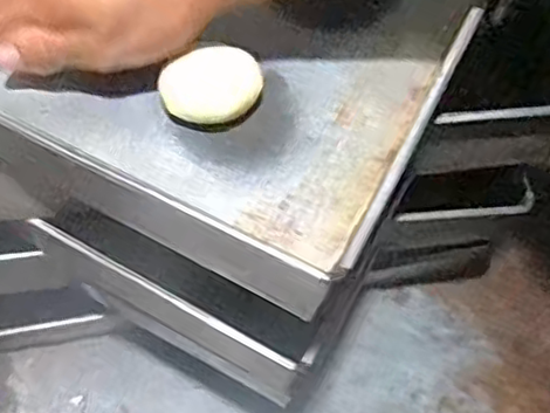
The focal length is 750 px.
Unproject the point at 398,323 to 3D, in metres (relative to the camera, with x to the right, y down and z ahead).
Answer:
(0.109, 0.105, 0.701)

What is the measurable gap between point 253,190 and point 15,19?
15.7 cm

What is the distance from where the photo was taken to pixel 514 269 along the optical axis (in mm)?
739

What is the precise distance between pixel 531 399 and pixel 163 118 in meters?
0.439

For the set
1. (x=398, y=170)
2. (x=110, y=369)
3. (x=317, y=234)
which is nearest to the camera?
(x=398, y=170)

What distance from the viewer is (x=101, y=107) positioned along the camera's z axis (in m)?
0.421

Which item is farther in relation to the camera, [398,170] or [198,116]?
[198,116]

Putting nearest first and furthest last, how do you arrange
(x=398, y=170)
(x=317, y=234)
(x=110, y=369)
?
(x=398, y=170) < (x=317, y=234) < (x=110, y=369)

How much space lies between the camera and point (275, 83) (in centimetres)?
44.2

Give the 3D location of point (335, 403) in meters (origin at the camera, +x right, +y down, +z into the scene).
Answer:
(0.050, 0.168, 0.656)

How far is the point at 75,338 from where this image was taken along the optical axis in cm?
63.8

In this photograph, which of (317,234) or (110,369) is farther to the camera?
(110,369)

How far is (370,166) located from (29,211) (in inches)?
7.94

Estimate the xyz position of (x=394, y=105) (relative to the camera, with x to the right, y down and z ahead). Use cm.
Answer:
(6.7, -5.7, 44.2)

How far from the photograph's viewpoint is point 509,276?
0.736 m

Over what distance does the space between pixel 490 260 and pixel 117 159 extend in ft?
1.445

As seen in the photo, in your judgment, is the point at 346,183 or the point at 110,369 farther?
the point at 110,369

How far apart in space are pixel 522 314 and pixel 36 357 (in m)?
0.437

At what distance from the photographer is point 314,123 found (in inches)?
16.91

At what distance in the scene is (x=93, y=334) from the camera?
642 mm

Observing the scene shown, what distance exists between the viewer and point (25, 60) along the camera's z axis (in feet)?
1.291

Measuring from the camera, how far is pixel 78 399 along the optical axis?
2.045 feet

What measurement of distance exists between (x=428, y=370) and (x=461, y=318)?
0.060 meters
